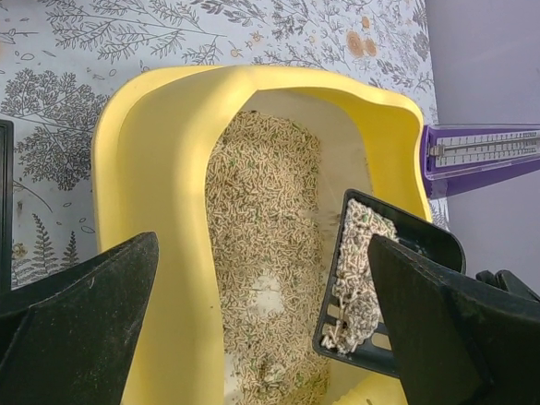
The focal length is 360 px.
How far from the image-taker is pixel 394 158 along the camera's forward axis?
33.6 centimetres

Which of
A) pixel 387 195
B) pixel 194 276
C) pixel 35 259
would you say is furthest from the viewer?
pixel 387 195

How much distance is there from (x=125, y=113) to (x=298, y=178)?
8.29 inches

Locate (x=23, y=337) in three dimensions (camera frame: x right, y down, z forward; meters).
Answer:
(-0.047, 0.026, 0.068)

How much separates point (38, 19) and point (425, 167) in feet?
1.459

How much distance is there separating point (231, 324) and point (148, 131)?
0.698 feet

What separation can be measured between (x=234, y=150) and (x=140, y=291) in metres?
0.216

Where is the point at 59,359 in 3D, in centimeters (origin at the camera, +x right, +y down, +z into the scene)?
(-4.7, 3.5, 8.0)

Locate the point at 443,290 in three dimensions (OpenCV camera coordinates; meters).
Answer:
(0.042, 0.021, 0.088)

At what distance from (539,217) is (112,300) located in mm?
708

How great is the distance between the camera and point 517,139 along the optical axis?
430 millimetres

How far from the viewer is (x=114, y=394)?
109 mm

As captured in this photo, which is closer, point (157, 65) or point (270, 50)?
point (157, 65)

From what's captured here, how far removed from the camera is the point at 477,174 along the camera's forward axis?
0.459 metres

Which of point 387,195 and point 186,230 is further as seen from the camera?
point 387,195

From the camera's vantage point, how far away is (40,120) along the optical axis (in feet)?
0.848

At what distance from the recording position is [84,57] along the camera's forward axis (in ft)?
0.926

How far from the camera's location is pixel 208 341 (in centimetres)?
17.2

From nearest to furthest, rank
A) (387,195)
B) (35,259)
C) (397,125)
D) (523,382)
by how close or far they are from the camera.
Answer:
(523,382)
(35,259)
(397,125)
(387,195)

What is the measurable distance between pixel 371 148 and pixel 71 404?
33.1cm

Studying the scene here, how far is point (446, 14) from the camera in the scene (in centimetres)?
70.8

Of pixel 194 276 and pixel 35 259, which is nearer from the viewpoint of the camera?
pixel 194 276

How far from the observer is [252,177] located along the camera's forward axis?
0.339m
